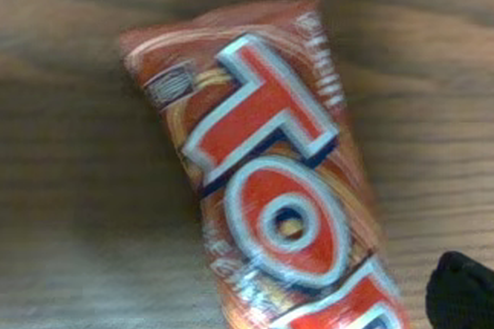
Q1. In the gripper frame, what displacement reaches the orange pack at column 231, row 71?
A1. right: 0.3 inches, then up: 1.1 inches, then forward: 1.5 inches

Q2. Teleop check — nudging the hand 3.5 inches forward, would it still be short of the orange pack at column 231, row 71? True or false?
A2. false

